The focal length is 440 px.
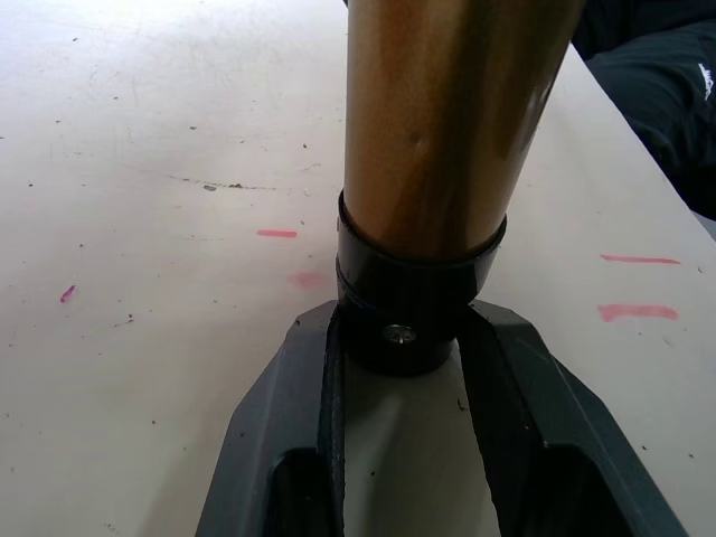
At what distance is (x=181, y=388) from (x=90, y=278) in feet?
0.143

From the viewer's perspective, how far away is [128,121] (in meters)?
0.162

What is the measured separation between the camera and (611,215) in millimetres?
147

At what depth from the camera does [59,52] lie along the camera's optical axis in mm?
199

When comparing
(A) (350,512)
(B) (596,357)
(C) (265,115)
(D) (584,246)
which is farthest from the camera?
(C) (265,115)

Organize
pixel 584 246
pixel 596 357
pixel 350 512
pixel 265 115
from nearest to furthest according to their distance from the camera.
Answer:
pixel 350 512 → pixel 596 357 → pixel 584 246 → pixel 265 115

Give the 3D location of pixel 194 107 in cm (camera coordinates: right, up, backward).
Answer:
(-6.4, 6.2, -17.0)

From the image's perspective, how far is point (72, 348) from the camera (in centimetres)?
9.9

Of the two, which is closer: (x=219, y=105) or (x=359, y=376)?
(x=359, y=376)

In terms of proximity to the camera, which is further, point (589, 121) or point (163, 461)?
point (589, 121)

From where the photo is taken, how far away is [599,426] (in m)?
0.062

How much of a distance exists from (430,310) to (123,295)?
0.078 metres

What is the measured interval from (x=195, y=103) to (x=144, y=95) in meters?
0.022

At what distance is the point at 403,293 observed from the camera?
0.075m

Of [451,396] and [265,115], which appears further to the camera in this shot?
[265,115]

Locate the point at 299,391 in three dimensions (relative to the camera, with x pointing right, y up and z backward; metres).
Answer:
(-0.009, -0.018, -0.065)

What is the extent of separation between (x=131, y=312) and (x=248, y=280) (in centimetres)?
2.9

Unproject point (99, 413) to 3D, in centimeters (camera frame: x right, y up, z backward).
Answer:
(-5.3, -2.9, -8.8)

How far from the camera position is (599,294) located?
0.121 metres

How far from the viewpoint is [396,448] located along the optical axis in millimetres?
89

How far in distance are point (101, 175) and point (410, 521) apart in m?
0.134

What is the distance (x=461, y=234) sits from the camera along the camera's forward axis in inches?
2.67

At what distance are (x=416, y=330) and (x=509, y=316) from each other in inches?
0.67
